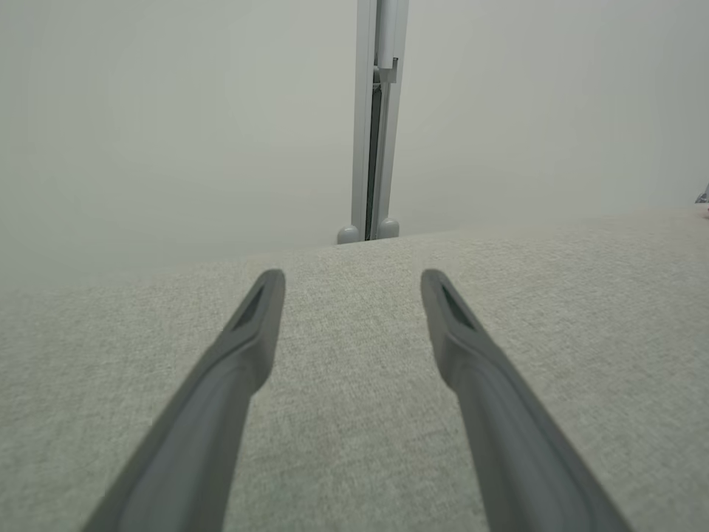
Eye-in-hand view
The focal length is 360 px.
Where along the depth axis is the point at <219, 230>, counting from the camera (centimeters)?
55.1

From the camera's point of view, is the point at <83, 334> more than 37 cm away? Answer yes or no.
no

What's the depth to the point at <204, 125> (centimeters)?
47.9

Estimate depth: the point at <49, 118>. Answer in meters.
0.418

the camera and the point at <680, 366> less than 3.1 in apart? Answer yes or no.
no

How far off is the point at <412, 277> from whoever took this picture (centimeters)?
22.9

